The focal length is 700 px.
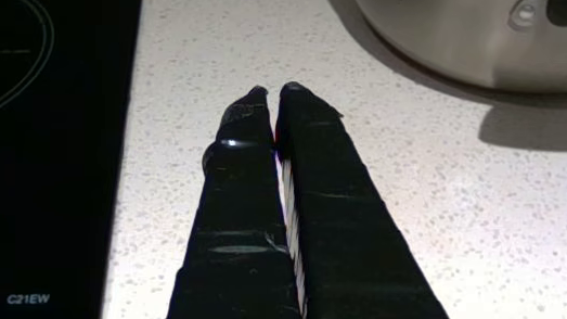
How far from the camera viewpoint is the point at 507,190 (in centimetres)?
41.1

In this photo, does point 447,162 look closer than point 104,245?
No

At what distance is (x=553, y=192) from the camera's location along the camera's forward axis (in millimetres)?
410

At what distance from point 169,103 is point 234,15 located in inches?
4.17

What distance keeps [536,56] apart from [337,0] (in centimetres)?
17.0

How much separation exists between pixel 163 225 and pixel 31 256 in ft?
0.236

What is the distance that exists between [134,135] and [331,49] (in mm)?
156

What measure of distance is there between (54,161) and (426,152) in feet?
0.736

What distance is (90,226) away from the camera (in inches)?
14.99

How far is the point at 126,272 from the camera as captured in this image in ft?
1.193

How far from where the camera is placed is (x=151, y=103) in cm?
45.5

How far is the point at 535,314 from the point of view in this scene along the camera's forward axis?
35.6cm

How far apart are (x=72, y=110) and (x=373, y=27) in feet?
0.701

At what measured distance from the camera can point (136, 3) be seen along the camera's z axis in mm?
528

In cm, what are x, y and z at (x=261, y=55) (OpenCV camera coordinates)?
(-1.5, -7.2, 49.1)

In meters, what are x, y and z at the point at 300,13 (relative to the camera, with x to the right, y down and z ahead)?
(0.013, -0.109, 0.527)

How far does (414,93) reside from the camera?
1.535 feet

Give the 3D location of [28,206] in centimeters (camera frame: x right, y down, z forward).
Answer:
(-14.5, 2.7, 38.8)

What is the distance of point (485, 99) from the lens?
46.4 centimetres
